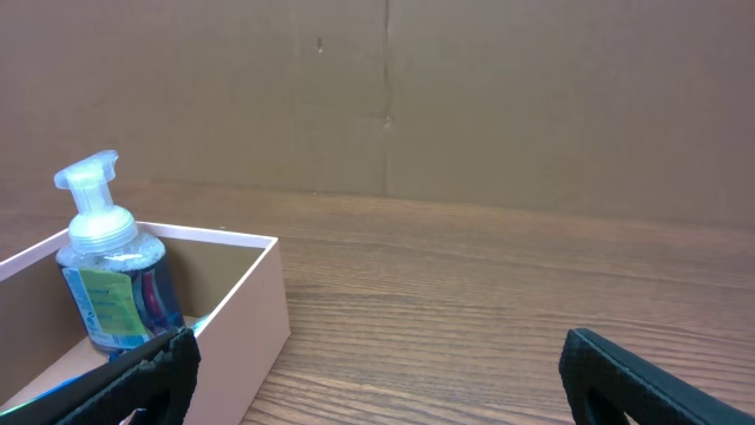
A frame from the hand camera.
[INFO] the box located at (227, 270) lateral position vs fingertips: left: 13.2 cm
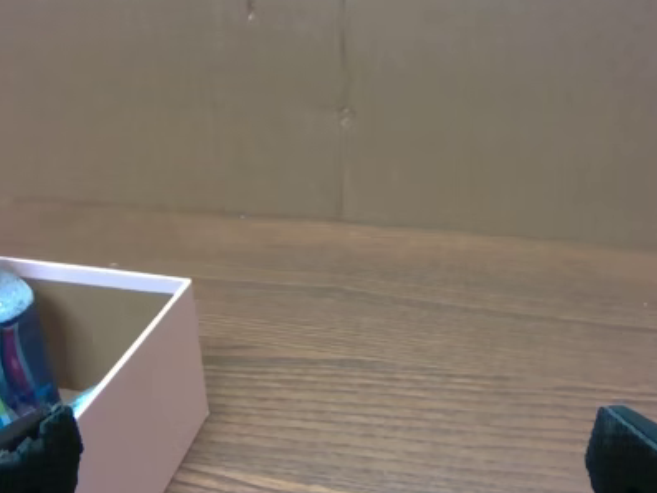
[INFO] the box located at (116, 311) lateral position vs fingertips: left: 13.2 cm
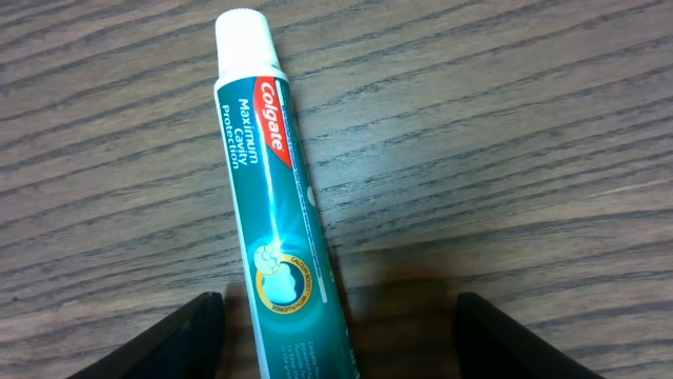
[INFO] the toothpaste tube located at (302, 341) lateral position vs fingertips: left: 0.7 cm
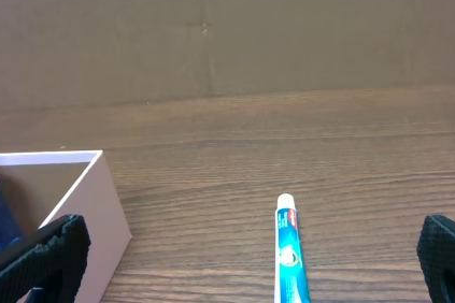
[INFO] the box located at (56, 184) lateral position vs fingertips: left: 18.2 cm
